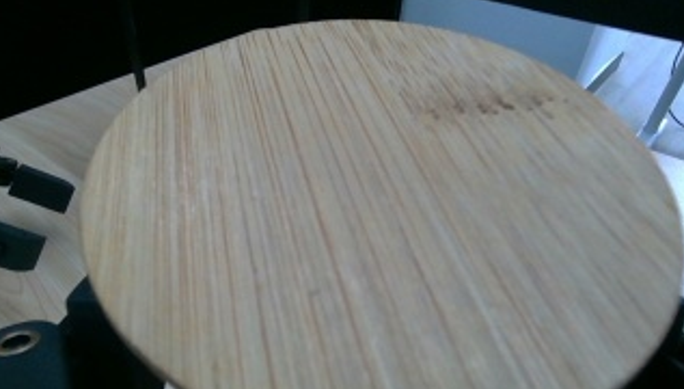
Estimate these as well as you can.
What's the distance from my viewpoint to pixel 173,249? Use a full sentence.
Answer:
From the viewpoint of this photo, pixel 173,249 is 67 millimetres away.
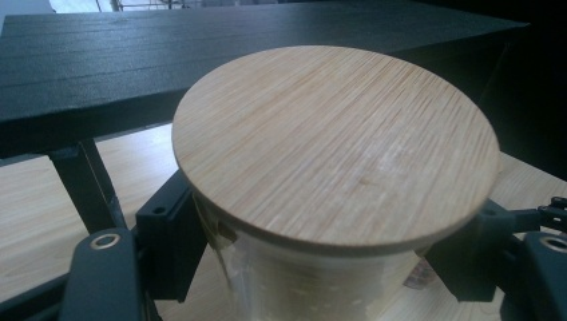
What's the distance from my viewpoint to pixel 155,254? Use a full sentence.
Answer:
From the viewpoint of this photo, pixel 155,254 is 69 millimetres away.
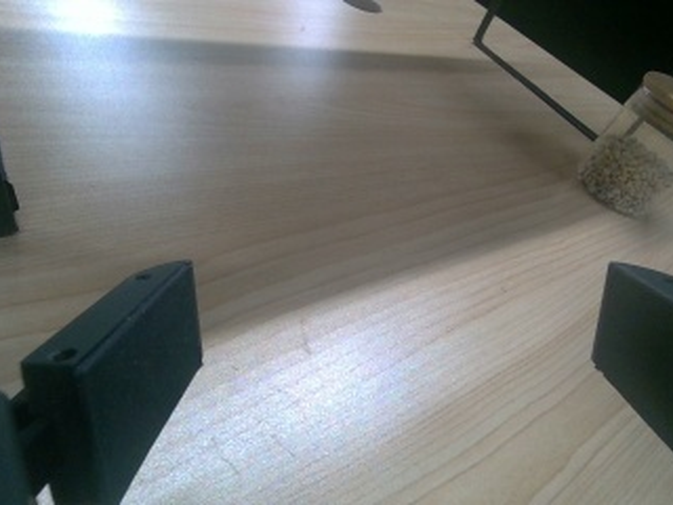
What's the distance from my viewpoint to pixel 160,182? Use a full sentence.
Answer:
From the viewpoint of this photo, pixel 160,182 is 162 millimetres away.
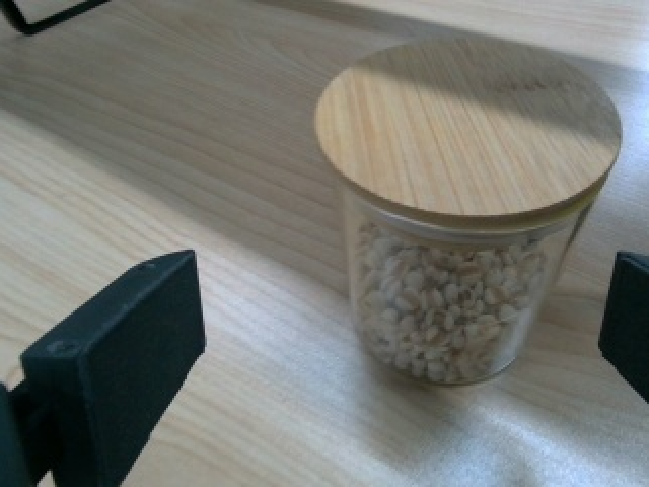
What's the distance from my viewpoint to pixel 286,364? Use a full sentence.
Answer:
From the viewpoint of this photo, pixel 286,364 is 155 millimetres away.
